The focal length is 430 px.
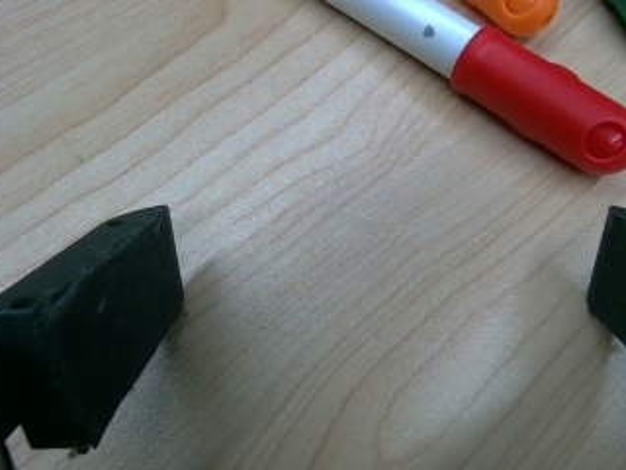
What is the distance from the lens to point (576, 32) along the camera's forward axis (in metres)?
0.119

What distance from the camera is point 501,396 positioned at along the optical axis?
0.275ft

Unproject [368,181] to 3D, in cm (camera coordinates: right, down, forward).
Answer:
(1.4, -1.3, 10.6)

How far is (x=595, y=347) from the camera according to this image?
3.37 inches

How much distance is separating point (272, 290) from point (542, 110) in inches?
2.95

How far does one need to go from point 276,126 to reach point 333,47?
1.23 inches

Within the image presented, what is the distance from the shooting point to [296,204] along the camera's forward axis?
105 millimetres

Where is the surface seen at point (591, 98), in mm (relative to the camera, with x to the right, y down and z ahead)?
(64, -31, 91)

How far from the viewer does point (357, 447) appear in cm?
8.3

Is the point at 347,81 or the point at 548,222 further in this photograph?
the point at 347,81

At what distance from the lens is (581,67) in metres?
0.114

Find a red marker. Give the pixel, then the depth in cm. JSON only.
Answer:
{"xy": [546, 108], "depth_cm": 9.4}

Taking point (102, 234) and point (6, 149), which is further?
point (6, 149)

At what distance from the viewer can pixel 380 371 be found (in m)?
0.088

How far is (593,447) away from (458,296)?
0.039m

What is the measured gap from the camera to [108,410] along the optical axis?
0.065 m

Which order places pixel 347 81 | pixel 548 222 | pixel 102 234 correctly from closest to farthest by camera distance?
1. pixel 102 234
2. pixel 548 222
3. pixel 347 81

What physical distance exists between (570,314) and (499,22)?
0.270ft
